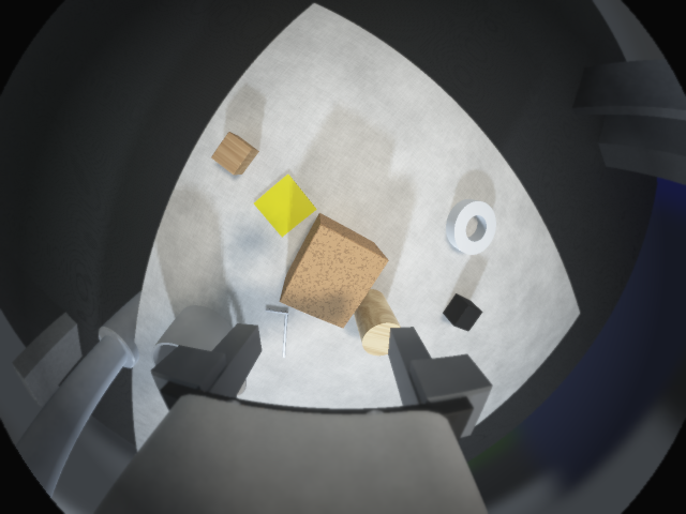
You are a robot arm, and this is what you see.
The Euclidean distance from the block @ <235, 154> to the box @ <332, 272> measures 0.136 m.
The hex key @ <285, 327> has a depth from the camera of 0.274 m.
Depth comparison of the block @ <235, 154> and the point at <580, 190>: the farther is the point at <580, 190>.
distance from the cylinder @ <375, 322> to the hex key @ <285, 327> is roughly 0.121 m
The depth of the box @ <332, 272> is 0.198 m.
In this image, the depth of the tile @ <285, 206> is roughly 0.227 m.
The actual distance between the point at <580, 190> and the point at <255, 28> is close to 2.312 m.
